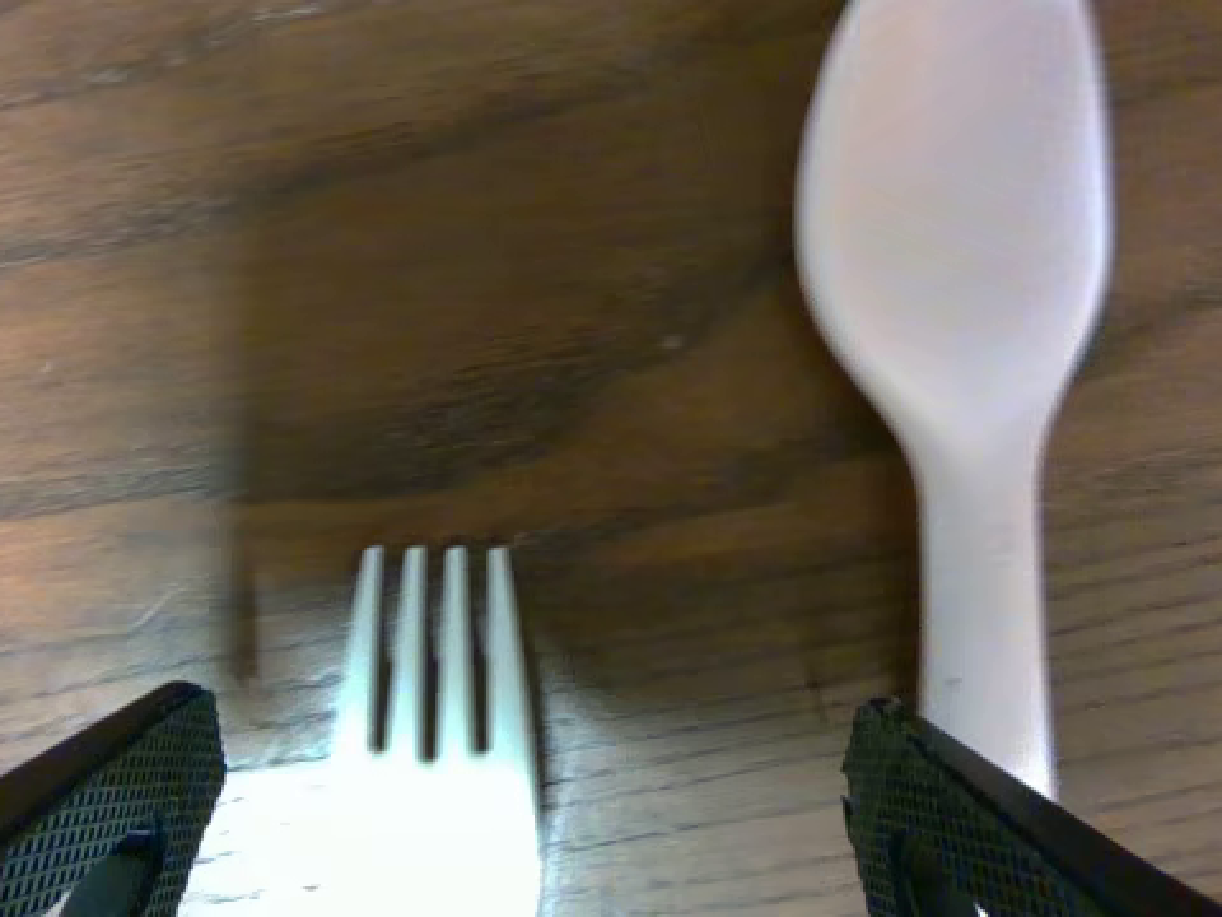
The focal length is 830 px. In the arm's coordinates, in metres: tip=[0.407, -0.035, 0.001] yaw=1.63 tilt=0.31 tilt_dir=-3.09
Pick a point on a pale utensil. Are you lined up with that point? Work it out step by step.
Pale utensil: pixel (436, 824)
Where the gripper would land: (525, 726)
Gap right in the image ≈ -0.012 m
Gap up in the image ≈ -0.011 m
Image right, in the arm's axes = (cos(yaw), sin(yaw)) = (cos(1.63), sin(1.63)) = (-0.059, 0.998)
Image up, in the arm's axes = (-sin(yaw), cos(yaw)) = (-0.998, -0.059)
Move = gap right × image right + gap up × image up = -0.012 × (-0.059, 0.998) + (-0.011) × (-0.998, -0.059) = (0.012, -0.011) m
Goal = tip + move = (0.407, -0.035) + (0.012, -0.011) = (0.419, -0.046) m
Length of the move = √(0.012² + (-0.011)²) = 0.016 m
Lined up (within 0.02 m)? 0.016 < 0.02, so yes
